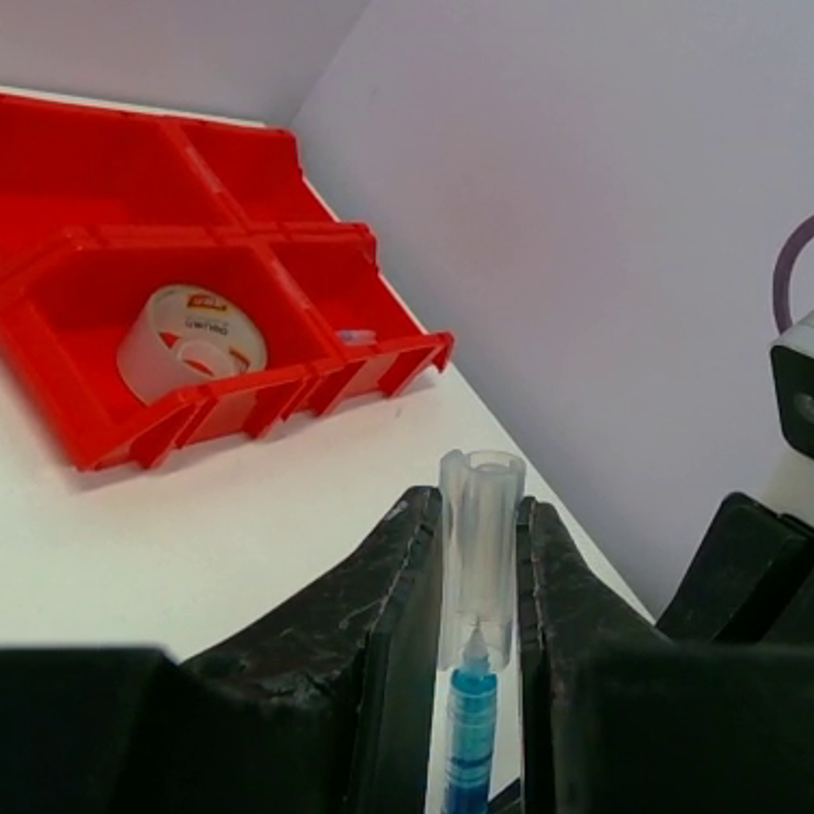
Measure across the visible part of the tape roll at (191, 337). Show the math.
Actual span ≈ 9.2 cm
Opposite edges: (117, 357), (249, 318)
Apparent span = √((249 - 117)² + (357 - 318)²) = 138 px
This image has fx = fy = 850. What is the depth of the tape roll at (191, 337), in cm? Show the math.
Distance from the camera = focal length · actual span / apparent span = 850 · 9.2 / 138 = 56.7 cm
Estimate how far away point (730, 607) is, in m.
0.22
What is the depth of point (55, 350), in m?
0.46
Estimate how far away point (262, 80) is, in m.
0.84
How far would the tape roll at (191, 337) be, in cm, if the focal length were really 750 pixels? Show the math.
Distance from the camera = focal length · actual span / apparent span = 750 · 9.2 / 138 = 50.0 cm
